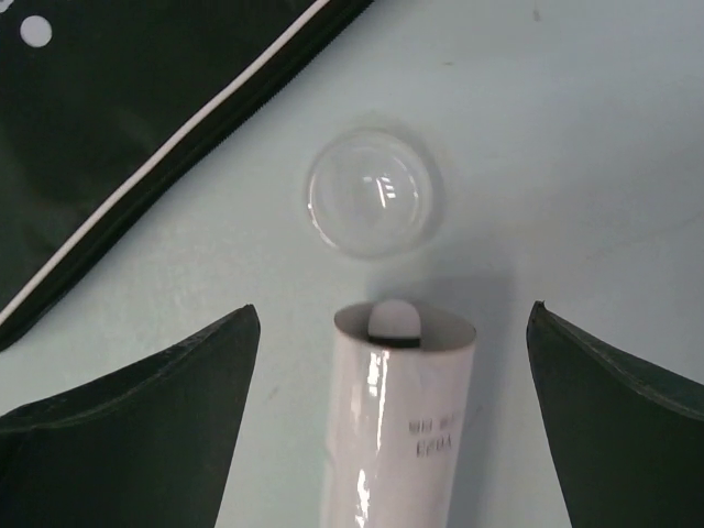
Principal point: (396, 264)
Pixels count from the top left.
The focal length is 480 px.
Roughly where is the long glossy white tube relative to the camera, in millimetres? Use x right, y down, z forward for the axes and give x, y, z.
(0, 48, 189)
